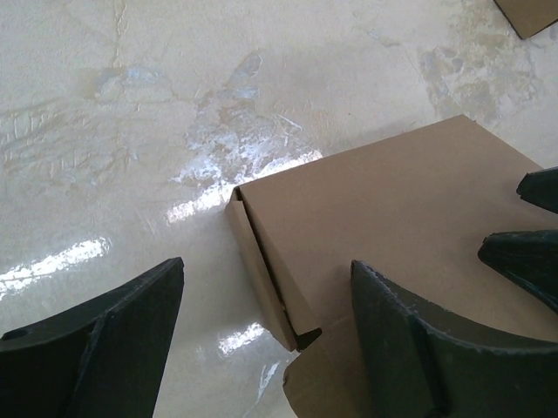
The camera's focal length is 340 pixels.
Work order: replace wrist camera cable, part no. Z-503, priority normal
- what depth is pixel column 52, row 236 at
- about 8.1 in
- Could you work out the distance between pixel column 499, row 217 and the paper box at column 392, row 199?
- about 2.2 in
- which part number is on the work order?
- Part no. Z-503
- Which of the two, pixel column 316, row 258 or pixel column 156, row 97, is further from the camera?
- pixel column 156, row 97
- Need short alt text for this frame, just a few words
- Brown cardboard between black gripper fingers
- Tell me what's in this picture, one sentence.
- A partly folded brown cardboard piece lies on a shiny pale surface, with black gripper fingers around it.
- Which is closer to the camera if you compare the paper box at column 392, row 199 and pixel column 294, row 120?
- the paper box at column 392, row 199
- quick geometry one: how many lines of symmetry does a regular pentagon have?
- A regular pentagon has five lines of symmetry.
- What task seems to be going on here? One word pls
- Folding
